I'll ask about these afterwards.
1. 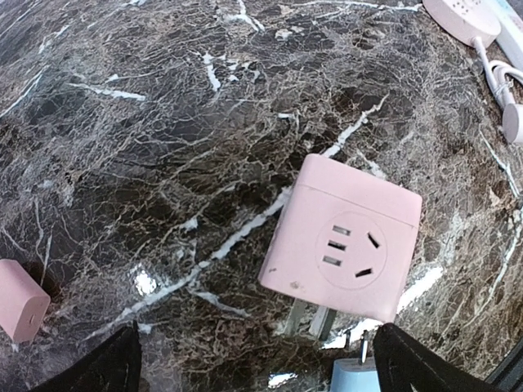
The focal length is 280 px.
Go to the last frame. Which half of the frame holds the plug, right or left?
right

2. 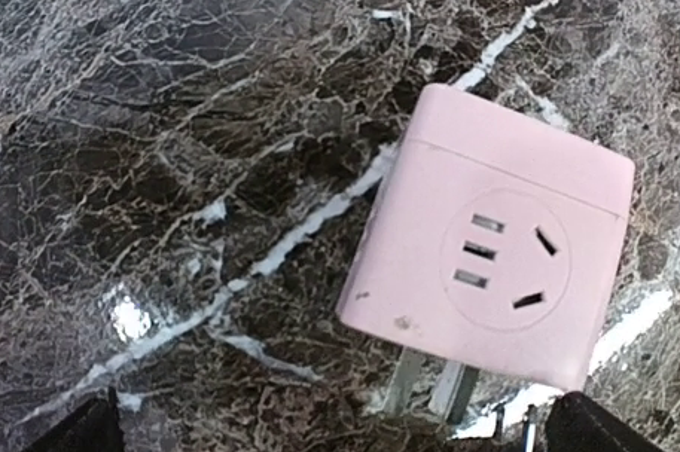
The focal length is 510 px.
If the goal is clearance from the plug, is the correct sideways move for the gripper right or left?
left

